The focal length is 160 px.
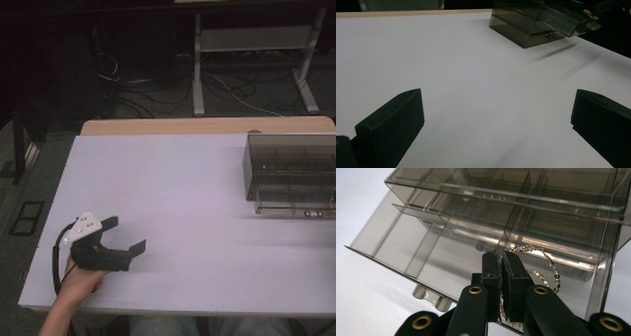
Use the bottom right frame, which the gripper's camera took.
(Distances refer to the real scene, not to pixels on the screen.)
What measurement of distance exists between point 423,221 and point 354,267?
168 mm

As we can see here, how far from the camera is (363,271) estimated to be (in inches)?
10.80

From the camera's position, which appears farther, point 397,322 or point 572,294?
point 397,322

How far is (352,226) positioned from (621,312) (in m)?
0.468

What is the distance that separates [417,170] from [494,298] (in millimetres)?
196

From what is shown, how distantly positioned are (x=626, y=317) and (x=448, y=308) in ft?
0.549

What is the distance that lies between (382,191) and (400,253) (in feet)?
0.658

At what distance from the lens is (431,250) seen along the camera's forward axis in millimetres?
253

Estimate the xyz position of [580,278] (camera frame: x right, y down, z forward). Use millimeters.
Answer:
(106, 29, 177)

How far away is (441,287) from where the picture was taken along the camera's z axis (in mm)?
220

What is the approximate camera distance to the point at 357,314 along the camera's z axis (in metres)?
0.237

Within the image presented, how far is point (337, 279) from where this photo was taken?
0.926 feet

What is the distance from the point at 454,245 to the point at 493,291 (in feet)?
0.584

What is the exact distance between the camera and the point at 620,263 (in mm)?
175

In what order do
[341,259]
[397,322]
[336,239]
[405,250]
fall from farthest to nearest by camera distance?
[336,239], [341,259], [405,250], [397,322]

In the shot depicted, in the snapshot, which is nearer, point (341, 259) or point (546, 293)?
point (546, 293)

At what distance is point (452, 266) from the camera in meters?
0.230

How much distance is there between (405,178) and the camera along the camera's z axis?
18.0 cm

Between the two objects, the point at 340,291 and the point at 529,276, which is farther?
the point at 340,291

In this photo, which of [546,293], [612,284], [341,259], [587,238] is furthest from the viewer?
[341,259]

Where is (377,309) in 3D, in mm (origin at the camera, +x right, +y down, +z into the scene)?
(-155, 84, 232)

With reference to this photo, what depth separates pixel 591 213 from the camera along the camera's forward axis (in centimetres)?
10.5

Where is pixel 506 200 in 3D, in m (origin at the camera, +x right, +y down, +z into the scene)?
(0.018, -0.041, 0.129)
